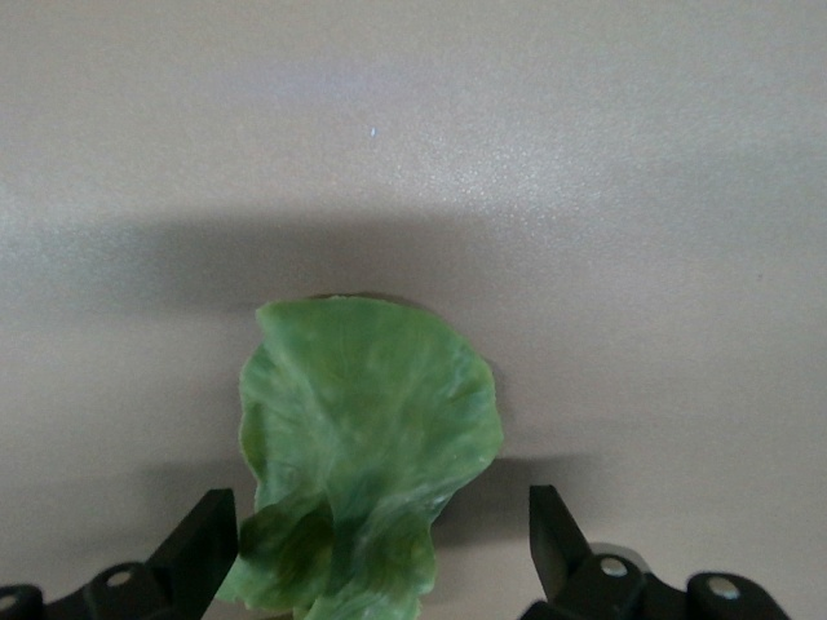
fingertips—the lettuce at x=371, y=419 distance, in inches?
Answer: 1.5in
